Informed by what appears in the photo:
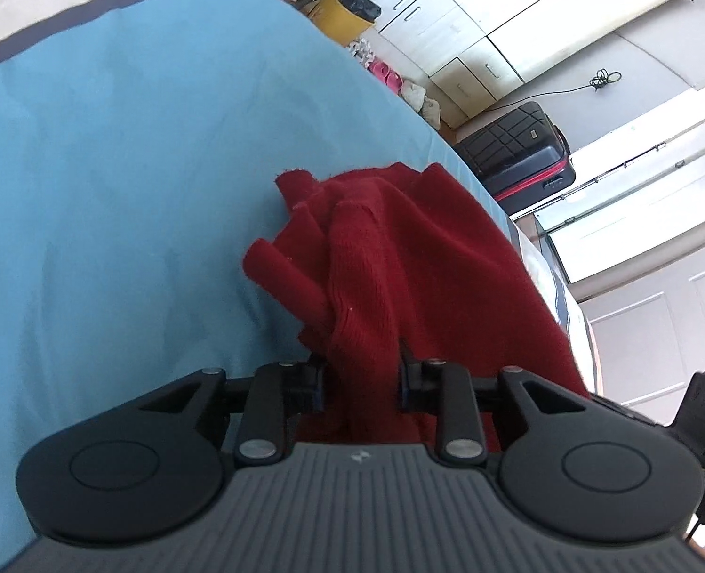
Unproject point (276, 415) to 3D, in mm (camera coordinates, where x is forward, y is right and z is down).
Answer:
(77, -18, 30)

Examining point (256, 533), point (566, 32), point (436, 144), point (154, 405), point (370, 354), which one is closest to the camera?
point (256, 533)

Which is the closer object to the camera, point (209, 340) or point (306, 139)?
point (209, 340)

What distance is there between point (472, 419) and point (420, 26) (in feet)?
5.829

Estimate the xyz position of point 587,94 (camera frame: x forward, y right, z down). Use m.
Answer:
(1.166, 1.060, -0.853)

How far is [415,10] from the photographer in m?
1.244

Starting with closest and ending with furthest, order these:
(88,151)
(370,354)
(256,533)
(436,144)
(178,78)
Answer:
(256,533), (370,354), (88,151), (178,78), (436,144)

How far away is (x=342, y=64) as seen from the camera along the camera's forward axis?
1.097 ft

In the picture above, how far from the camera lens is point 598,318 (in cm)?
170.5

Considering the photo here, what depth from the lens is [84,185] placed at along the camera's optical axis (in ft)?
0.422

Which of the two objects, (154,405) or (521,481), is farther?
(154,405)

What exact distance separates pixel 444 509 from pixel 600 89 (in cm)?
177.2

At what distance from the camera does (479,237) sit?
0.526ft

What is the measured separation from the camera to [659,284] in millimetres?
1446

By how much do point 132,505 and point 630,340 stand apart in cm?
212.9

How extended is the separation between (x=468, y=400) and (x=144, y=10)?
322 millimetres

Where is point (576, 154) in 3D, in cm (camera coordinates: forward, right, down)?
(110.4, 86.3, -50.2)

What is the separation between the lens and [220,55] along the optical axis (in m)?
0.217

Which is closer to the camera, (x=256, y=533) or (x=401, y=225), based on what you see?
(x=256, y=533)

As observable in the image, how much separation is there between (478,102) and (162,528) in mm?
2032

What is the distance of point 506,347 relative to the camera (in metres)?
0.161

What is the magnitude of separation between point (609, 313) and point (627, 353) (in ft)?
0.925

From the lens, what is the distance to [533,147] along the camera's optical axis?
95.3 centimetres
